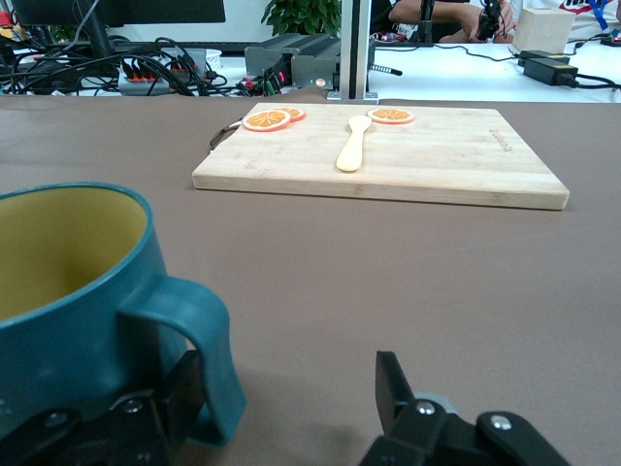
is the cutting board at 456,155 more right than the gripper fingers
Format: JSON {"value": true}
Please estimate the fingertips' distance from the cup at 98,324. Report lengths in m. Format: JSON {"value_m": 0.086}
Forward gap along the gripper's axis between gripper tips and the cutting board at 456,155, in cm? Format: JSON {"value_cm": 22.3}
